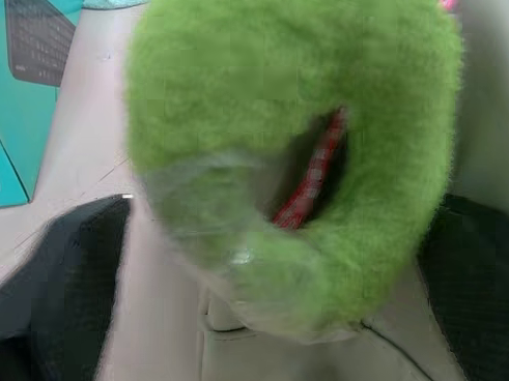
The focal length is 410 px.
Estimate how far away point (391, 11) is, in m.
0.063
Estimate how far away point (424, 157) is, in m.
0.070
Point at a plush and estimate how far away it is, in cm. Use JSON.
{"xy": [275, 31], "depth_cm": 6.3}
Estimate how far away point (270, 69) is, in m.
0.065
